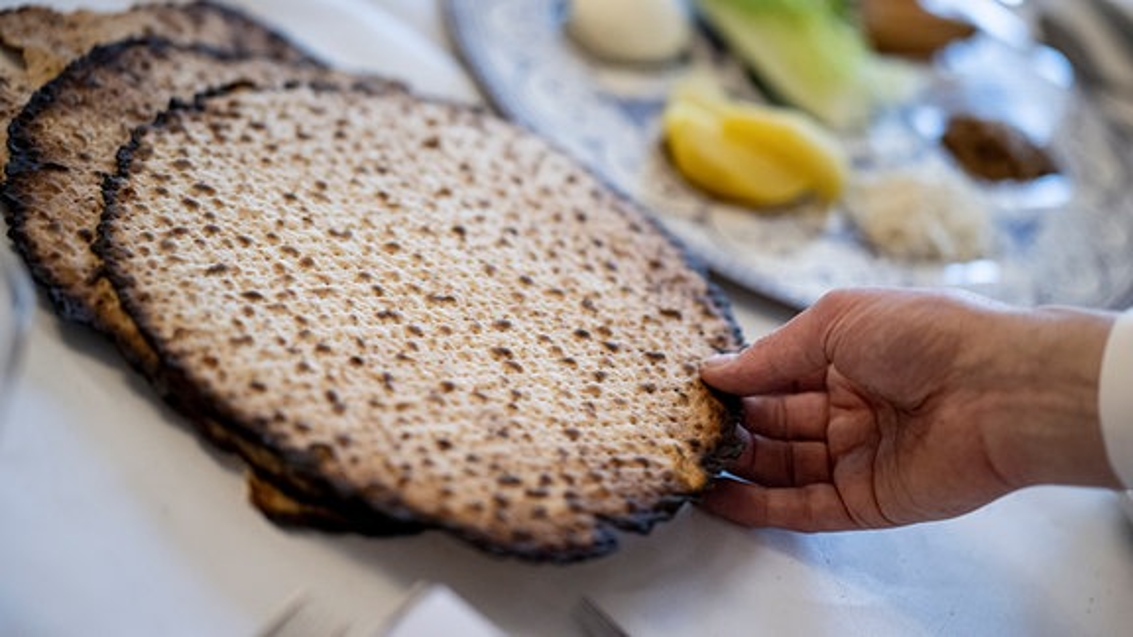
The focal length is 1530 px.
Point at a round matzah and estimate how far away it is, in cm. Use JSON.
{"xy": [423, 313], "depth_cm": 50.7}
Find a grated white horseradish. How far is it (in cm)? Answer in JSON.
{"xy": [921, 213], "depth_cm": 71.4}
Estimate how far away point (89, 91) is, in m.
0.548
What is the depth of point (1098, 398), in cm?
46.4
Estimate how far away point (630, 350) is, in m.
0.526
